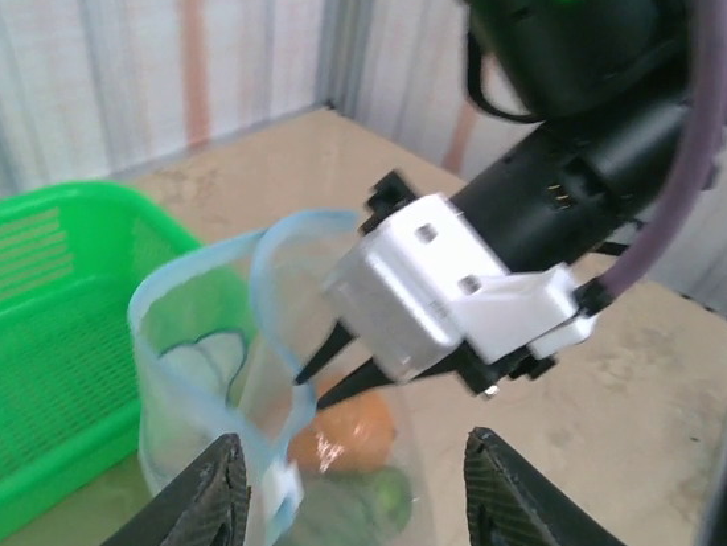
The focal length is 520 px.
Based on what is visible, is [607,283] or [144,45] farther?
[144,45]

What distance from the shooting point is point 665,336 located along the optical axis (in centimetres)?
60.6

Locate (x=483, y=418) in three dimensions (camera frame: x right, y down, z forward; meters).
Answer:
(0.110, 0.134, 0.476)

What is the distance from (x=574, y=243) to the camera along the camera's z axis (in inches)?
8.14

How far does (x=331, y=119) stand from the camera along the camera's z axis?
0.87 m

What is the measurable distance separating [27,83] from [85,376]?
0.34m

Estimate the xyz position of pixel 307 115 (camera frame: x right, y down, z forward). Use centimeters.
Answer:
(-9.5, -26.4, 86.6)

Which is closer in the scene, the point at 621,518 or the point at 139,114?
the point at 621,518

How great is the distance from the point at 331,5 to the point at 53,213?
583 millimetres

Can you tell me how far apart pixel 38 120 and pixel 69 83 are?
0.179ft

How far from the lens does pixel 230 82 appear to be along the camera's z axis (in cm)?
76.2

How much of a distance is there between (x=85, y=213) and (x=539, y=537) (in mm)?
511

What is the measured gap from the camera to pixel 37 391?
1.351ft

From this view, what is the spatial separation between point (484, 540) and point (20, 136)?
0.66m

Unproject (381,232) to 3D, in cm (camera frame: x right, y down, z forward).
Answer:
(0.5, -1.2, 15.0)

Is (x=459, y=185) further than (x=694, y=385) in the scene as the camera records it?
Yes

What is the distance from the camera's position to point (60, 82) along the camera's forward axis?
0.57m

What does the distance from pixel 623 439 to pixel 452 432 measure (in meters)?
0.17

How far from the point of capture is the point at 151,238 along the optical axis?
1.540ft

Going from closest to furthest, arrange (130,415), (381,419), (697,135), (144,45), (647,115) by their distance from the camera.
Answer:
(697,135) → (647,115) → (130,415) → (381,419) → (144,45)

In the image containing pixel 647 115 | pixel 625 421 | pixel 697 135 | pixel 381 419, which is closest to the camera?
pixel 697 135

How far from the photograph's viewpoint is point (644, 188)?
0.647 feet

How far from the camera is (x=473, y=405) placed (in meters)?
0.48
